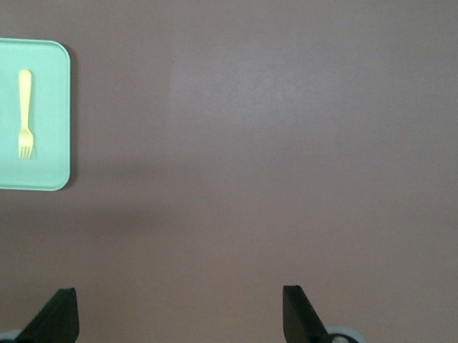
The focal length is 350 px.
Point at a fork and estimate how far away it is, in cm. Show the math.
Position in the image: (25, 136)
Endpoints: (25, 69), (25, 159)
Apparent span = 159 - 69 = 90 px
Physical span ~ 15.9 cm
Distance = focal length * physical span / apparent span = 350 * 15.9 / 90 = 61.8 cm
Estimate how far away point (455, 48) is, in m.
0.626
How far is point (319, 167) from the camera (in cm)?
64.9
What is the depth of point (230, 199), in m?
0.653
